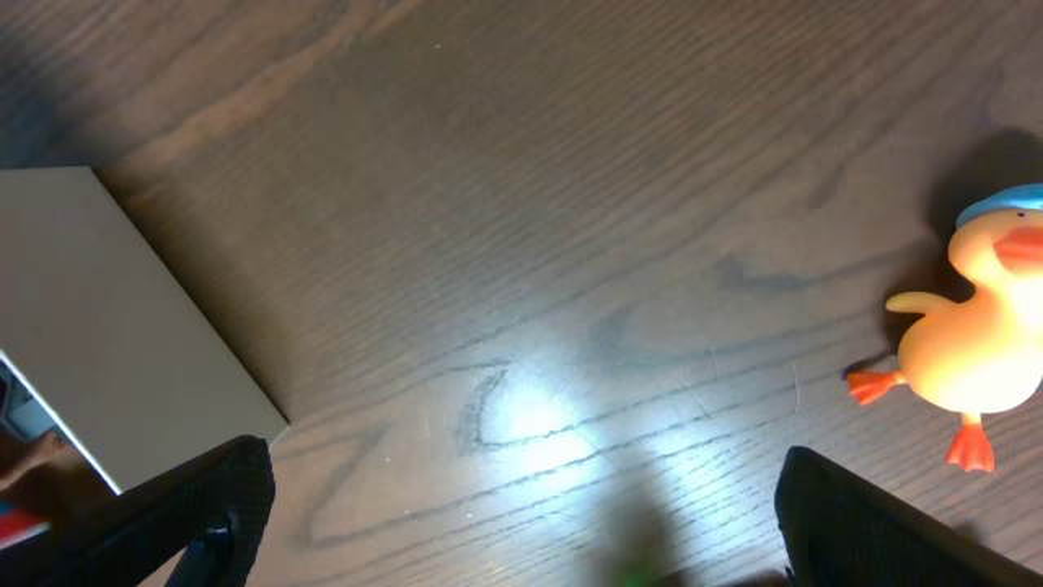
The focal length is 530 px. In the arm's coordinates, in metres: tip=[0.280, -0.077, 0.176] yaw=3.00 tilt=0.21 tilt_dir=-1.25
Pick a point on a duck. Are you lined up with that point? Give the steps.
Duck: at (972, 341)
Going straight down, the gripper lands at: (553, 272)
Offset right in the picture ≈ 0.183 m
Offset up in the picture ≈ -0.017 m
Picture right, in the arm's axes = (cos(yaw), sin(yaw)) = (cos(3.00), sin(3.00)) = (-0.990, 0.141)
Picture up, in the arm's axes = (-sin(yaw), cos(yaw)) = (-0.141, -0.990)
Move = offset right × picture right + offset up × picture up = 0.183 × (-0.990, 0.141) + (-0.017) × (-0.141, -0.990) = (-0.179, 0.043) m
New position = tip + move = (0.280, -0.077) + (-0.179, 0.043) = (0.101, -0.034) m
Length of the move = √((-0.179)² + 0.043²) = 0.184 m
Lined up (within 0.02 m)? 0.184 ≥ 0.02, so no
